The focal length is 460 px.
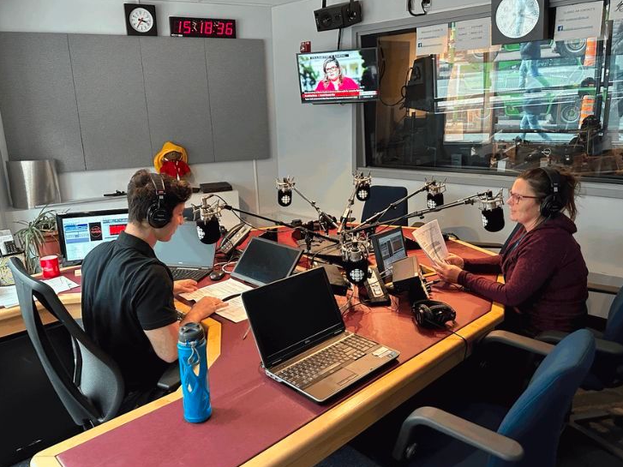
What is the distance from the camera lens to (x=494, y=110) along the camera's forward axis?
362 centimetres

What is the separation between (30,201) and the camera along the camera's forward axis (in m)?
3.91

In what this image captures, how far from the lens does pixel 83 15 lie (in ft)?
13.3

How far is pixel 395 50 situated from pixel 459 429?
3700 mm

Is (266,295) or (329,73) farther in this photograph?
(329,73)

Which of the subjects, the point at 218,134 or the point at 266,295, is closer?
the point at 266,295

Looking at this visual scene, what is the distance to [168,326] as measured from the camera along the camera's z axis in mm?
1532

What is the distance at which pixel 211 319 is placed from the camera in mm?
1826

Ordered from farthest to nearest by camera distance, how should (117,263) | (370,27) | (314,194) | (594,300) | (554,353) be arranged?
1. (314,194)
2. (370,27)
3. (594,300)
4. (117,263)
5. (554,353)

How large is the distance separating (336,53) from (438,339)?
3.21 meters

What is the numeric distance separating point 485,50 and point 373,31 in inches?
41.3

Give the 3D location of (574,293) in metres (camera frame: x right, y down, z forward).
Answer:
(1.11, 0.25, 1.95)

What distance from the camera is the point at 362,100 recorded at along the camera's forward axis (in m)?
4.14

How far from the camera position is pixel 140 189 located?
1657mm

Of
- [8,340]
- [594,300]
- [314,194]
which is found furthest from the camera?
[314,194]

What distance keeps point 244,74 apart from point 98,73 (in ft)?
4.64

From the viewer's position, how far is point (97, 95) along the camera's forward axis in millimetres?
4180

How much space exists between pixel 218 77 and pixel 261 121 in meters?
0.63

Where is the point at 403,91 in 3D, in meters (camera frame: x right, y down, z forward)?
(0.84, -1.30, 4.20)

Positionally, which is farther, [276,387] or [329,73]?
[329,73]

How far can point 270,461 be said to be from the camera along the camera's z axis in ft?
3.56

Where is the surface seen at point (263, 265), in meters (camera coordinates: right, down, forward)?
(-0.23, 0.15, 2.20)

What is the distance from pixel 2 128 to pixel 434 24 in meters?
3.68
